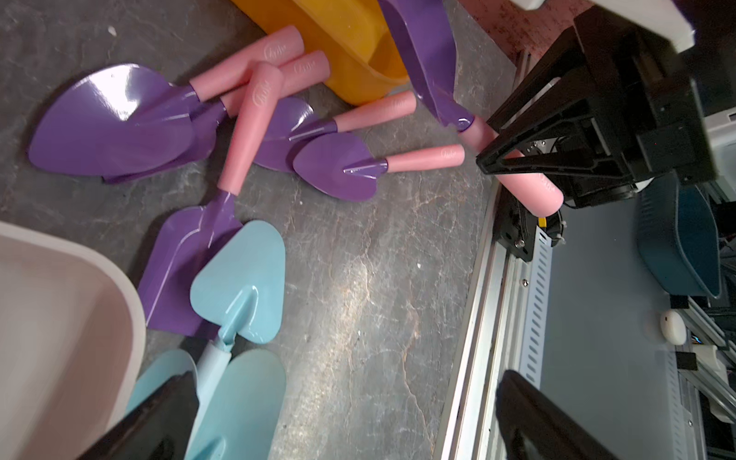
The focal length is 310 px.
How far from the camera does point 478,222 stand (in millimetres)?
429

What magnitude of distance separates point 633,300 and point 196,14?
778 mm

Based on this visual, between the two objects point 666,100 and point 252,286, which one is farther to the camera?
point 252,286

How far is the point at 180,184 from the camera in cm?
23.7

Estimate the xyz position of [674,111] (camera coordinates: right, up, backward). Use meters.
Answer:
(0.129, 0.048, -0.141)

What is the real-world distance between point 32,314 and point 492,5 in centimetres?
74.2

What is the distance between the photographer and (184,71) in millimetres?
255

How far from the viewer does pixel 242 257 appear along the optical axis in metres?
0.234

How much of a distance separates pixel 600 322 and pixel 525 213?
0.218m

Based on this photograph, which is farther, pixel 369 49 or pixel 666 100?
pixel 369 49

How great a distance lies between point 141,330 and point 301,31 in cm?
26.0

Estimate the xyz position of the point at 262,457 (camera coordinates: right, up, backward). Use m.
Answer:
(-0.073, -0.144, -0.215)

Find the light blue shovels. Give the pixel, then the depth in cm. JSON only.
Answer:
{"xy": [240, 416], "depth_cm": 21.9}

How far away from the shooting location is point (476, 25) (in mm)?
545

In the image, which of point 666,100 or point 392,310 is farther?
point 392,310

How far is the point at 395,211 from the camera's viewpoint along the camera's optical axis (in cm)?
35.3

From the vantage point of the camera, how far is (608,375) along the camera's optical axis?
503mm

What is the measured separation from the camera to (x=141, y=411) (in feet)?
0.244
